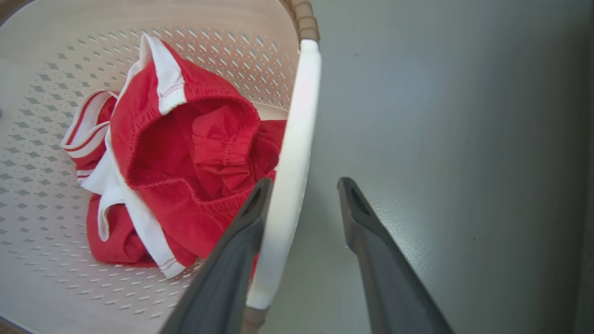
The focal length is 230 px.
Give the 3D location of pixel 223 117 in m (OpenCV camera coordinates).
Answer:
(-0.057, -0.038, 0.180)

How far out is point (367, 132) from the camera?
0.268 meters

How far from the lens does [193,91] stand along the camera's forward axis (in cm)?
17.0

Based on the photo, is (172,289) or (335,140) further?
(335,140)

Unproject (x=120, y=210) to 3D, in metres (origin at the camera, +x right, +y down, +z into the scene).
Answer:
(-0.169, 0.043, 0.215)

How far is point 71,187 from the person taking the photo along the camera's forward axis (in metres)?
0.249

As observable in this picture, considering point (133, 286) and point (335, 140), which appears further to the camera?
point (335, 140)

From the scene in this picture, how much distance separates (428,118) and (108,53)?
1.162ft

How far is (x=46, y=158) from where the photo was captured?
23.8 centimetres

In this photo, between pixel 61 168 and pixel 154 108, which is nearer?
pixel 154 108

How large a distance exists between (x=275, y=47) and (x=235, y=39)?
43mm

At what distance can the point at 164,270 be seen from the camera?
20.1 centimetres

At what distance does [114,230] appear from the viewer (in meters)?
0.214

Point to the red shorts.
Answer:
(195, 139)

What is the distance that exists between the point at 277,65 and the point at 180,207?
15.0 centimetres

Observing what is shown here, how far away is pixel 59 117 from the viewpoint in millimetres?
245

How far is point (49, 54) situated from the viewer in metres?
0.209
